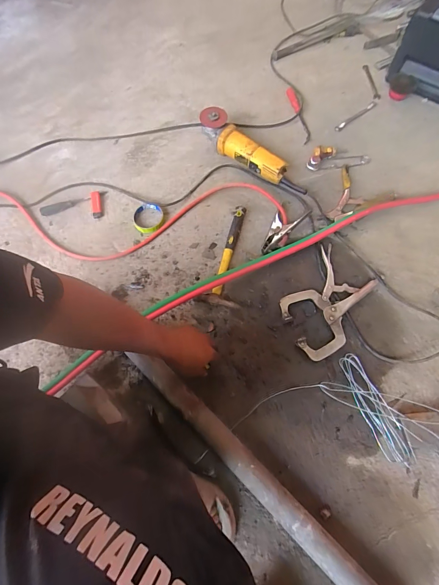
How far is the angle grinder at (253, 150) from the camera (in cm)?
83.7
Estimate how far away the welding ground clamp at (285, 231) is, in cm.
78.1
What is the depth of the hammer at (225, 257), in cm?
76.3
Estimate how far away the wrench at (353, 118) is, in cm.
93.6
